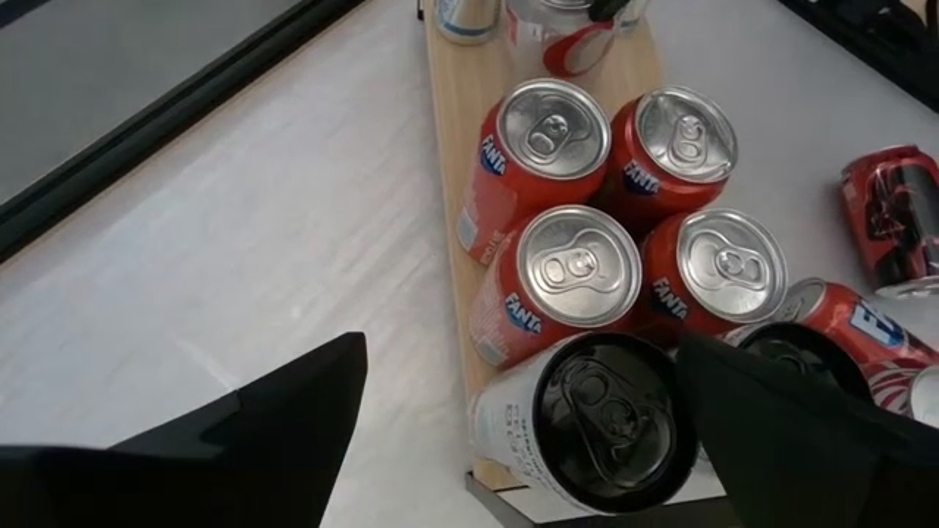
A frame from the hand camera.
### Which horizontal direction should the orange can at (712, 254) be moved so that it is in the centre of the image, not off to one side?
Left

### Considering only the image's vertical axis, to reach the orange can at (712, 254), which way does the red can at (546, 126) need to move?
Down

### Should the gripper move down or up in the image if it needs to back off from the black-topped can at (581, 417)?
Up

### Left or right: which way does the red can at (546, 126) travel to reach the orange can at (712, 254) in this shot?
Right

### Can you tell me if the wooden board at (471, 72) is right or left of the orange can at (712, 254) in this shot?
Left

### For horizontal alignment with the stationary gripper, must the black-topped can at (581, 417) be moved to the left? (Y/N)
Y

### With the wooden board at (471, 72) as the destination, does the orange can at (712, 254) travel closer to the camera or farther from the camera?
Farther

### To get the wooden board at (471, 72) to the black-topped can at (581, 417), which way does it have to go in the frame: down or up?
Down

